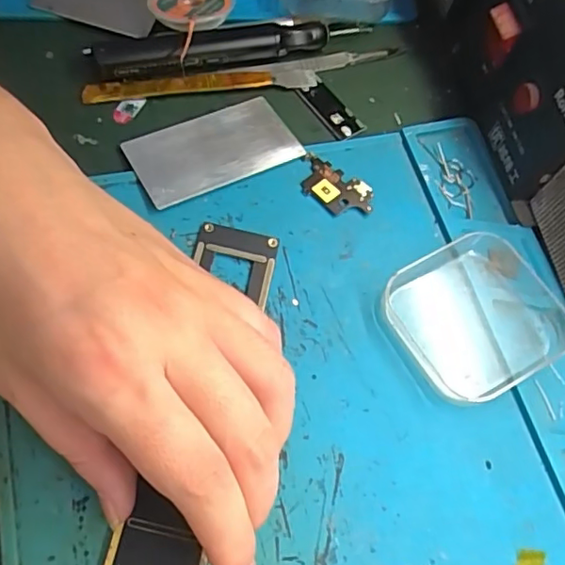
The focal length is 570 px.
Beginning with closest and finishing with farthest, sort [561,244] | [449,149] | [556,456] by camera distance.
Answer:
1. [556,456]
2. [561,244]
3. [449,149]

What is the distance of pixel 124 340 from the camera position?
0.508 feet

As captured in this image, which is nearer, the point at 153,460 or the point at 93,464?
the point at 153,460

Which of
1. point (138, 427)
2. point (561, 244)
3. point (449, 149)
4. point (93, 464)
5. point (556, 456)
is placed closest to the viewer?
point (138, 427)

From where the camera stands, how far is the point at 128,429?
0.151m

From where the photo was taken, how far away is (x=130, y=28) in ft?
0.945

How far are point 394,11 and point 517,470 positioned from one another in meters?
0.244

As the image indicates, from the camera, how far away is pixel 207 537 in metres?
0.160

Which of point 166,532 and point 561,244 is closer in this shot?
point 166,532

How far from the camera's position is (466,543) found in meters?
0.214

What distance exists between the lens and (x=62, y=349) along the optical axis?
0.498 feet

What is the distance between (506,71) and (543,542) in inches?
7.77

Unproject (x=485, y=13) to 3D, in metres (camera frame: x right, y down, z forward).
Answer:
(0.090, -0.121, 0.269)

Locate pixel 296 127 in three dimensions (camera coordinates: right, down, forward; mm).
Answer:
(6, -78, 289)

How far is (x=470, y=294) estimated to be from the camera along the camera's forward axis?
0.256 m

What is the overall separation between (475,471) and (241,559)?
0.347ft

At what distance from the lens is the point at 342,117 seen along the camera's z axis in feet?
0.964

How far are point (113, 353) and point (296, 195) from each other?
5.59 inches

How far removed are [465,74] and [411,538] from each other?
0.216 metres

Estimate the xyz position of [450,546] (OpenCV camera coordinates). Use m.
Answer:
(0.062, 0.098, 0.213)

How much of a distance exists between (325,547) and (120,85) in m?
0.232

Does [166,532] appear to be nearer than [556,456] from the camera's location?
Yes

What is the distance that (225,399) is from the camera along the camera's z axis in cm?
16.5
